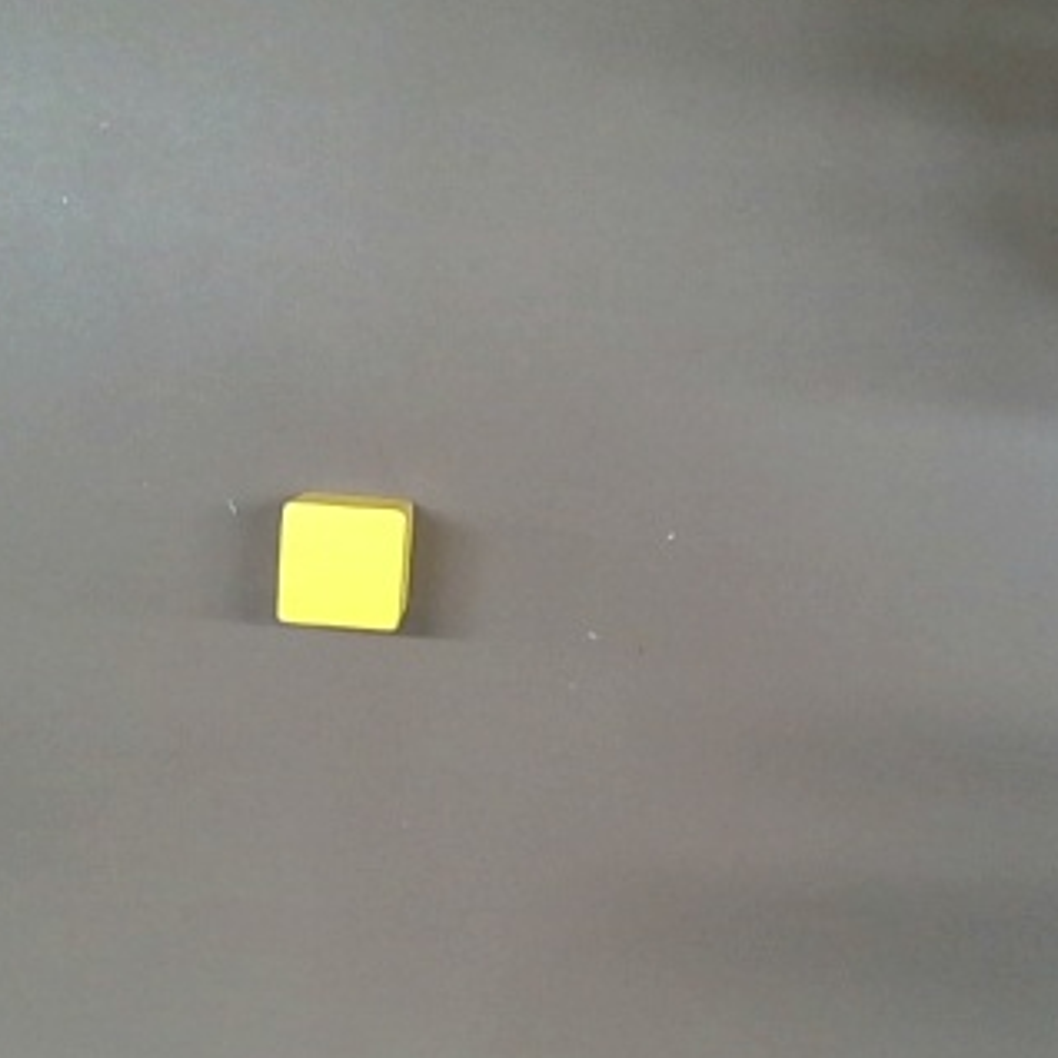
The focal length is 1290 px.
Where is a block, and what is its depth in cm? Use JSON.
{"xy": [344, 543], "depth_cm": 51.6}
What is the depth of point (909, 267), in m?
0.538
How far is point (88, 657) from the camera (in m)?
0.581
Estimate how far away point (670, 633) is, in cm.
57.5
